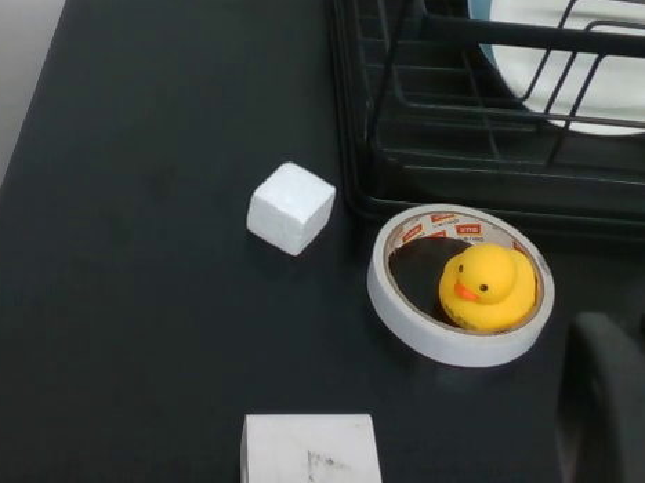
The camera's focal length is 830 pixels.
<question>Splitting the image down the middle, would the right piece hold more or less of the duck than the left piece?</question>
<answer>more</answer>
<question>If the centre marker had to be moved to sit on the duck, should the marker go right or left?</question>
<answer>right</answer>
<question>If this photo were flipped top-to-bottom, on which side would the rack near 435,130 appear, left or right?</question>
<answer>right</answer>
<question>To tow the rack near 435,130 toward the nearer side edge of the picture, do you pull it right?</question>
<answer>yes</answer>
